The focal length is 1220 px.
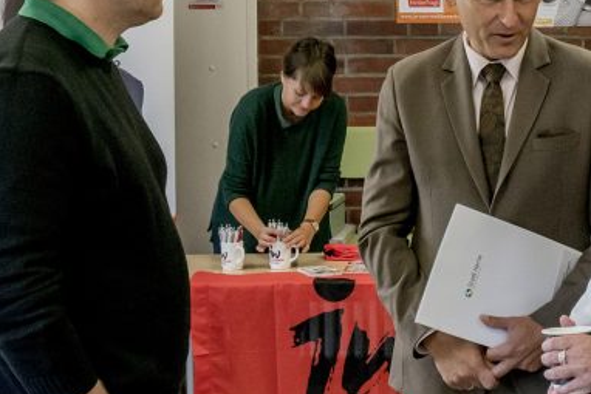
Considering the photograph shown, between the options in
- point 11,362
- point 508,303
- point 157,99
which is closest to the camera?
point 11,362

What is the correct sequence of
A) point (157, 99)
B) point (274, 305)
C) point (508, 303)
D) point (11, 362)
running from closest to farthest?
point (11, 362) < point (508, 303) < point (274, 305) < point (157, 99)

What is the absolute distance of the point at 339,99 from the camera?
4.59 meters

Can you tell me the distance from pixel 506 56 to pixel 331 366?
185 centimetres

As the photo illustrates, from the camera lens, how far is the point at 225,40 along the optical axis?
5739 millimetres

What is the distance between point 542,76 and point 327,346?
1.82 meters

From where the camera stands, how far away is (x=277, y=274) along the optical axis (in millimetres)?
3987

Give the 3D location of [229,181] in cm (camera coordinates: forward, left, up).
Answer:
(446, 24, 6)

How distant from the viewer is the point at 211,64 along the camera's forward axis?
576 centimetres

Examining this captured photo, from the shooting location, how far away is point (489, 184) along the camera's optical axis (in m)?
2.24

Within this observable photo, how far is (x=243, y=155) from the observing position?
4.42 m

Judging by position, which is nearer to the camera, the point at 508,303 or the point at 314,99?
the point at 508,303

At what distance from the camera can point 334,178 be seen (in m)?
4.51

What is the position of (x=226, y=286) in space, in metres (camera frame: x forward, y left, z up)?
(3.87, 0.22, -0.28)

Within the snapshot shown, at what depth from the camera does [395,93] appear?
2.35 meters

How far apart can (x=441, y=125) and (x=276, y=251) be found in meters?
1.85

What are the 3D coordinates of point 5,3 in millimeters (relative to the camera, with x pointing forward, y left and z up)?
(4889, 1158, 773)

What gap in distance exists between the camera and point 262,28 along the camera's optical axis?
572cm

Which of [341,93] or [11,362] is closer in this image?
[11,362]

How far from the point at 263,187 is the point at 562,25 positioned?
76.5 inches

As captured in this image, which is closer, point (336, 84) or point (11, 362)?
point (11, 362)

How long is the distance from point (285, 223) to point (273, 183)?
169 millimetres

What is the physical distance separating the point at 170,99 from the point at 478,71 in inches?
114
